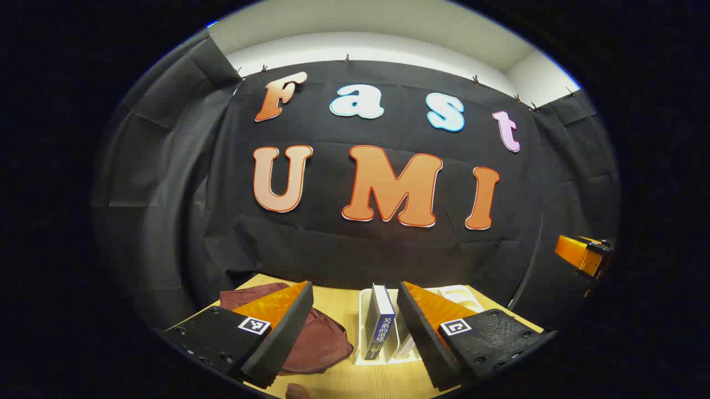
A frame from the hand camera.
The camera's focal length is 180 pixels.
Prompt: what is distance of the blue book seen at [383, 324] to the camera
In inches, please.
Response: 11 inches

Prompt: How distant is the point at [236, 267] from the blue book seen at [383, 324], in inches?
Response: 30 inches

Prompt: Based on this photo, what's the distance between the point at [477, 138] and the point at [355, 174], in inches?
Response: 25 inches

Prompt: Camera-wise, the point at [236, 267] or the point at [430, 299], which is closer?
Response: the point at [430, 299]

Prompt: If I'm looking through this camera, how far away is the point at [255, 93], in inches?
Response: 28 inches

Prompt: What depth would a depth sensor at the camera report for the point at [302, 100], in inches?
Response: 28 inches

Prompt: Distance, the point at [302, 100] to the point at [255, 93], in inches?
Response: 13 inches

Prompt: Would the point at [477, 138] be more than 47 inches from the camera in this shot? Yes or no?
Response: no

